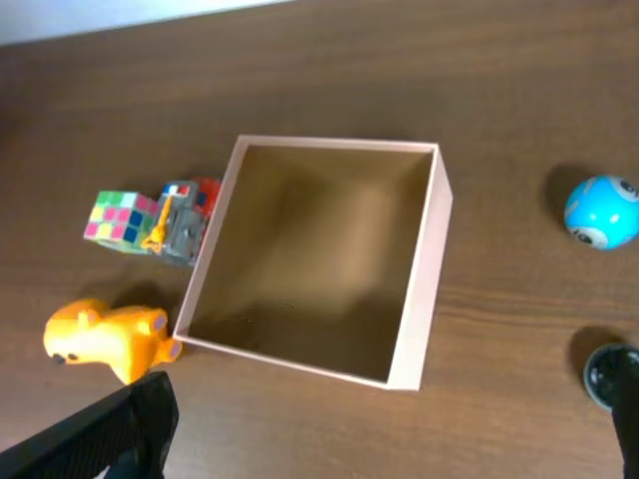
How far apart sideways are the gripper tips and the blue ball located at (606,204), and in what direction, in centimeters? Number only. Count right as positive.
17
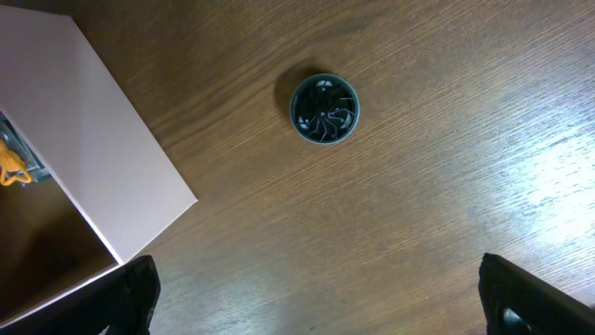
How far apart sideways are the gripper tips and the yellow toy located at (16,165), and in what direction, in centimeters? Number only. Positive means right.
-21
